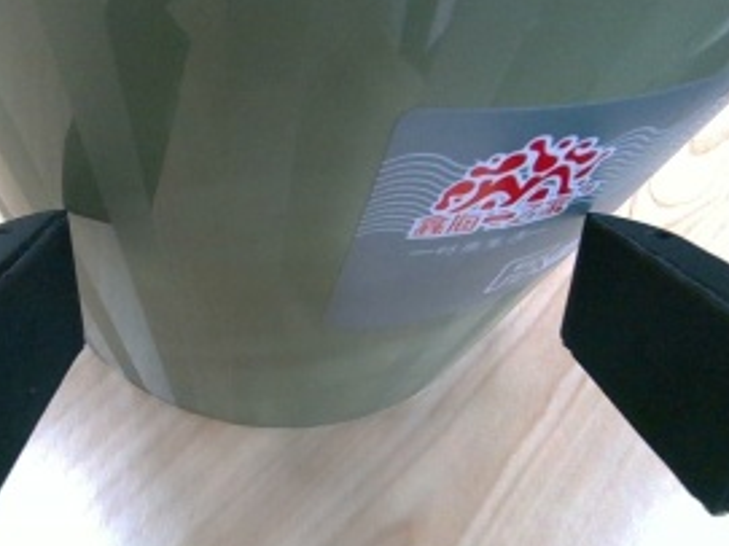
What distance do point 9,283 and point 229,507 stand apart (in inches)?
4.15

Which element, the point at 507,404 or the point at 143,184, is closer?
the point at 143,184

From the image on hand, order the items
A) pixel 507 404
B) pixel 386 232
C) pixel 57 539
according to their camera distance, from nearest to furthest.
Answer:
pixel 386 232, pixel 57 539, pixel 507 404

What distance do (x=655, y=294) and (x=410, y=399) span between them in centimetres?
10.8

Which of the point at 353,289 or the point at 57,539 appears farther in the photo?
the point at 57,539

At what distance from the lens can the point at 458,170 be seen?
0.255 feet

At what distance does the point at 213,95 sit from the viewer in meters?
0.07

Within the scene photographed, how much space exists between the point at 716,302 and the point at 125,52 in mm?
74

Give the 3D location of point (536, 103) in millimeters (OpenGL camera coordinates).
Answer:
(20, 20, -70)

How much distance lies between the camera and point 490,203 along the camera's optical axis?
0.09 m

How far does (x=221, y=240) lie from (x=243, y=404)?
7.6cm

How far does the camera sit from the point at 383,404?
0.569 feet

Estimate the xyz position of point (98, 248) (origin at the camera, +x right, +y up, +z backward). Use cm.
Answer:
(-4.5, 0.4, -9.4)

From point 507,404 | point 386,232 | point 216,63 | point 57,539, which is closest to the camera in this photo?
point 216,63

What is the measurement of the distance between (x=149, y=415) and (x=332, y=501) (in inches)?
2.26

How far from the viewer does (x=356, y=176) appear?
3.08 inches

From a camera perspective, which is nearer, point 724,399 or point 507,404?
point 724,399

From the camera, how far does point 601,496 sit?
0.580ft

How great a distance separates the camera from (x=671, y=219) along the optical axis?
24.5 centimetres

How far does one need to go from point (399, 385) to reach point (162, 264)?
0.09 metres

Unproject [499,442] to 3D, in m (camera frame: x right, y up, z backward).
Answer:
(0.039, -0.050, -0.180)

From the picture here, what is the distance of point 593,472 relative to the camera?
180 mm

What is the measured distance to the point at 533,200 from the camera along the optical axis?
0.293ft
